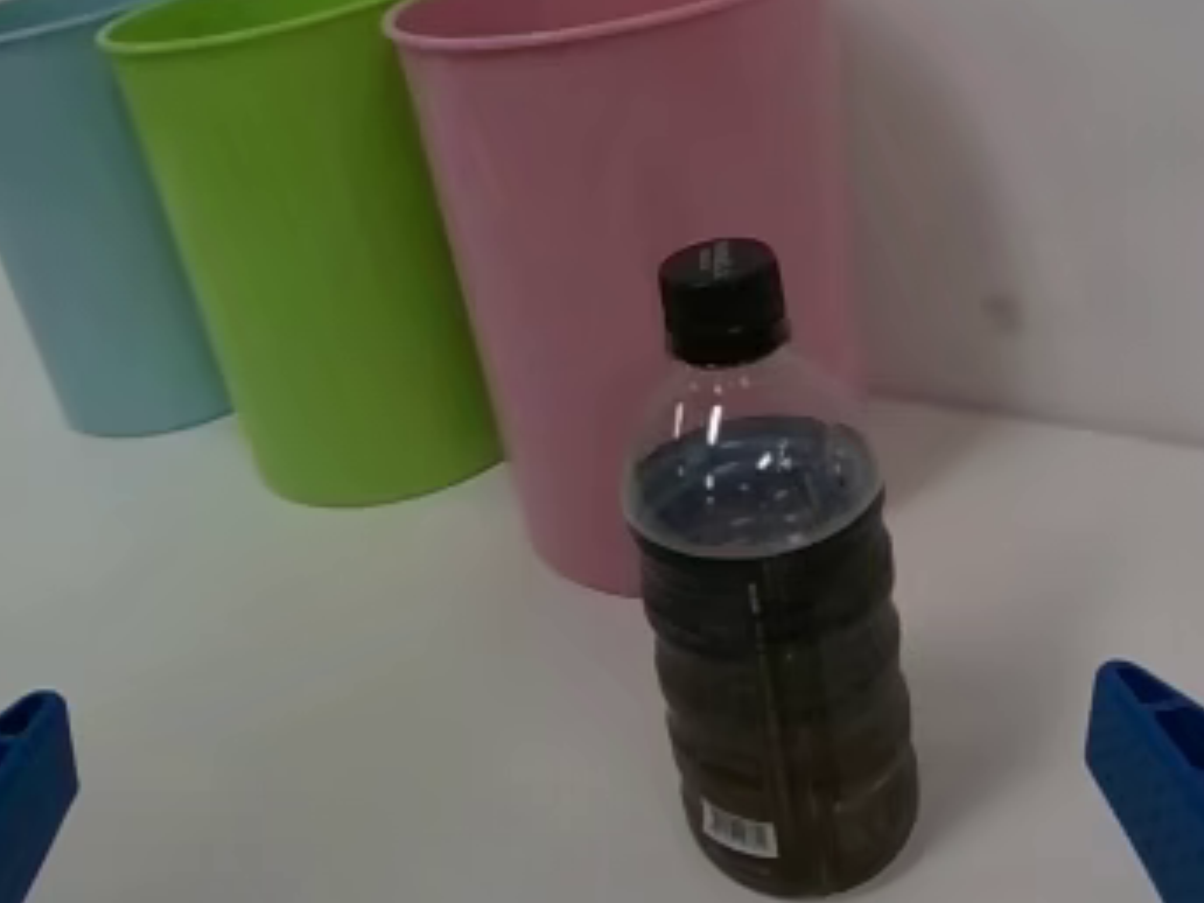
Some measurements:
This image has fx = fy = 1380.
How far away does the bottle at (771, 582) sit from the point where this was shot?
(a) 563 mm
(b) 337 mm
(c) 202 mm
(d) 940 mm
b

How far from the camera would you say the pink bin at (628, 218) is?
(a) 832 mm
(b) 240 mm
(c) 129 mm
(d) 447 mm
d

Ignore everything else; how wide is the bottle at (771, 582)?
(a) 139 mm
(b) 14 mm
(c) 30 mm
(d) 65 mm
d

